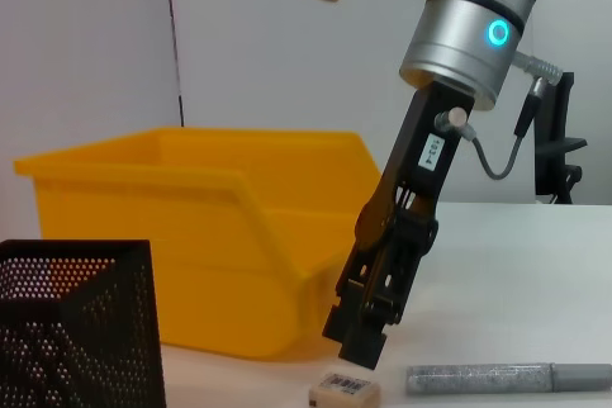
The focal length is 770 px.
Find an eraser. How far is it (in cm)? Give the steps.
Position in the image: (342, 394)
Edge pixels: (311, 389), (379, 406)
Size in pixels = sqrt((379 - 311)^2 + (406 - 389)^2) = 70 px
Actual size: about 3.7 cm
Distance = focal length * actual size / size in pixels = 770 * 3.7 / 70 = 40.7 cm
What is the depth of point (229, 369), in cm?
46.0
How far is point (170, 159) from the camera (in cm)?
62.2
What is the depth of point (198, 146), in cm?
60.9
